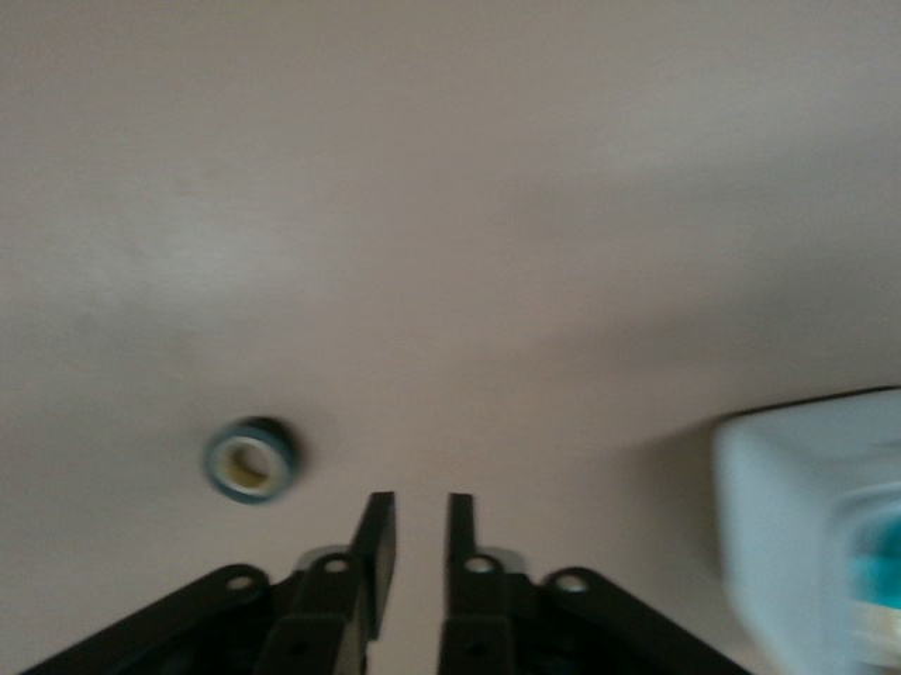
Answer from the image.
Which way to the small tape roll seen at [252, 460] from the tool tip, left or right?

left

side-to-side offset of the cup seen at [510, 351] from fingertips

not in view

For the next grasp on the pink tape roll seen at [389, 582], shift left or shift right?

not in view

